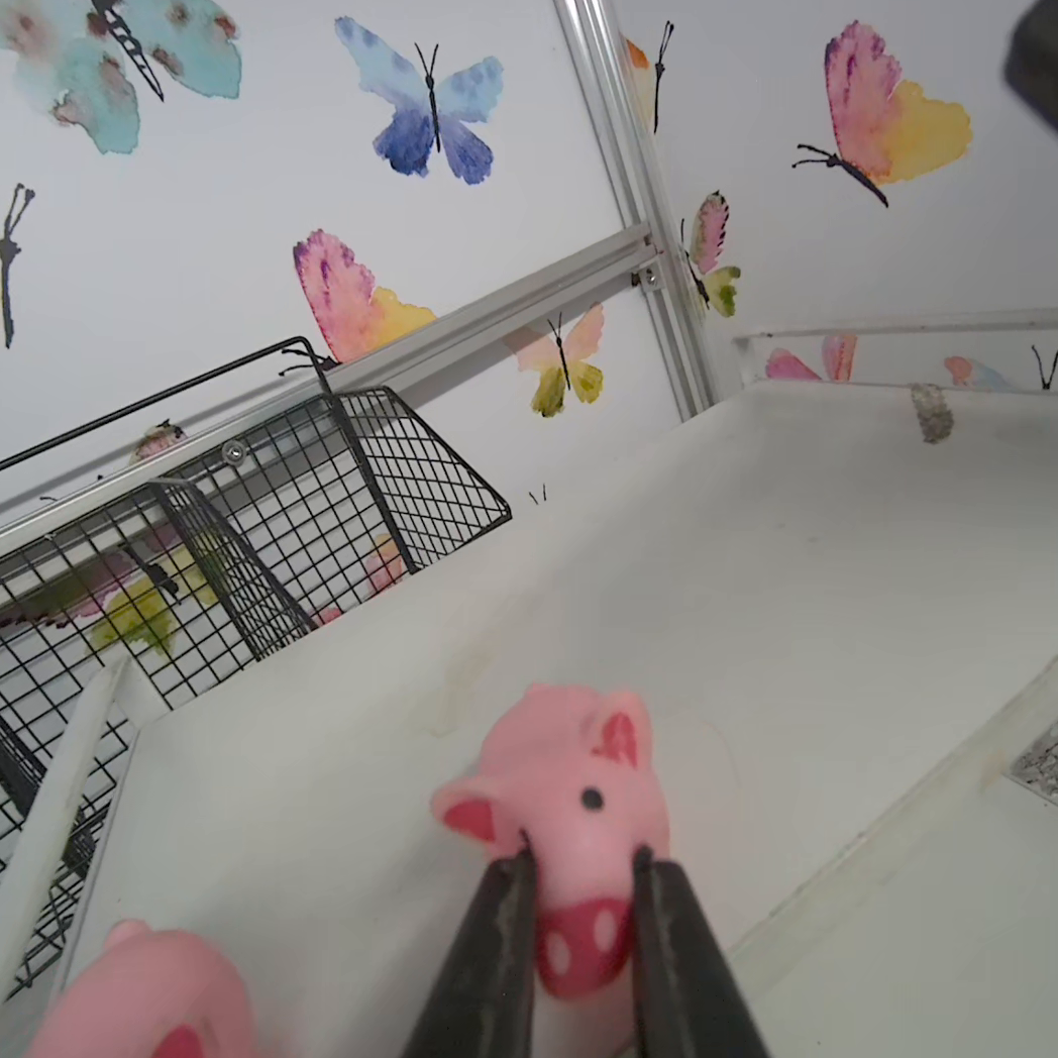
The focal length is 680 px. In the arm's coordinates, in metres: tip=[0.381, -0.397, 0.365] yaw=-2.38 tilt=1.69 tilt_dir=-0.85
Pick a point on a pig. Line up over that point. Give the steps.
Pig: pixel (570, 784)
Where the gripper would land: (575, 885)
Error right in the image ≈ 0.003 m
Error up in the image ≈ 0.005 m
Image right, in the arm's axes = (cos(yaw), sin(yaw)) = (cos(-2.38), sin(-2.38)) = (-0.724, -0.690)
Image up, in the arm's axes = (-sin(yaw), cos(yaw)) = (0.690, -0.724)
Move = error right * image right + error up * image up = 0.003 * (-0.724, -0.690) + 0.005 * (0.690, -0.724) = (0.001, -0.006) m
Target = tip + move = (0.381, -0.397) + (0.001, -0.006) = (0.382, -0.403) m
Distance to move = sqrt(0.001^2 + (-0.006)^2) = 0.006 m
Lined up before moving (within 0.02 m)? 0.006 < 0.02, so yes
